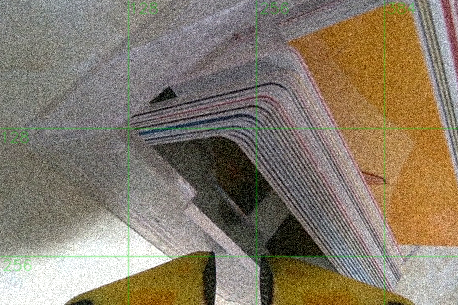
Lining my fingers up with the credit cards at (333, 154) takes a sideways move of 2.1 cm right.
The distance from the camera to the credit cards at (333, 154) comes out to 7.2 cm.
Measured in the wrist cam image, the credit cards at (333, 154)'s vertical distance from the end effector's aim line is 3.9 cm up.
